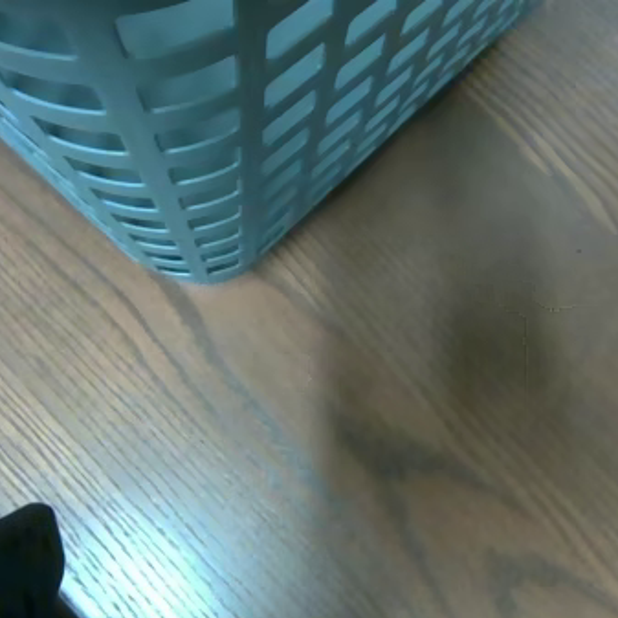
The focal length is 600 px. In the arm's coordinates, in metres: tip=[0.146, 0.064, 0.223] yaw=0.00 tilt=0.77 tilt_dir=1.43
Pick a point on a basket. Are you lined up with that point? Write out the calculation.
Basket: at (191, 110)
Where the gripper would land if it went straight down: (284, 526)
Error right in the image ≈ -0.037 m
Error up in the image ≈ 0.109 m
Image right, in the arm's axes = (cos(yaw), sin(yaw)) = (cos(0.00), sin(0.00)) = (1.000, 0.000)
Image up, in the arm's axes = (-sin(yaw), cos(yaw)) = (0.000, 1.000)
Move = error right * image right + error up * image up = -0.037 * (1.000, 0.000) + 0.109 * (0.000, 1.000) = (-0.037, 0.109) m
New position = tip + move = (0.146, 0.064) + (-0.037, 0.109) = (0.109, 0.173) m
Length of the move = sqrt((-0.037)^2 + 0.109^2) = 0.115 m
Lined up (within 0.02 m)? 0.115 >= 0.02, so no
